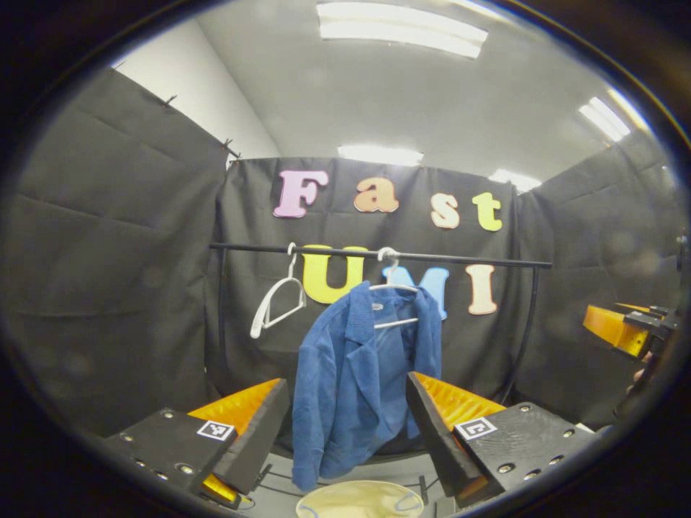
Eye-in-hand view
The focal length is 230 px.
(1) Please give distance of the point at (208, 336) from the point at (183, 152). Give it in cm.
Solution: 109.6 centimetres.
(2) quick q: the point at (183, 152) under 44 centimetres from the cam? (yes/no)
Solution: No.
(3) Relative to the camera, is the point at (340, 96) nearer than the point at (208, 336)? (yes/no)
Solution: No.
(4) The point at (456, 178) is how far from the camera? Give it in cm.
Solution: 125.8 centimetres.
